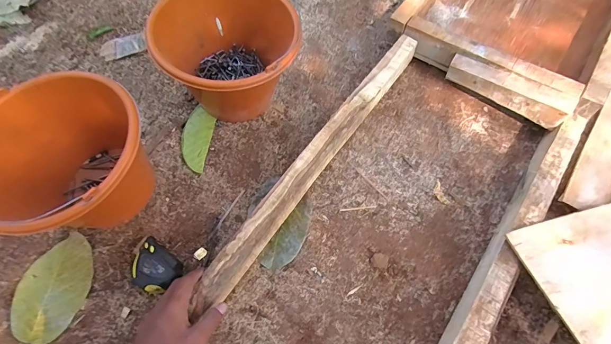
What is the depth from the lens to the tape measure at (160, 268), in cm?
52.9
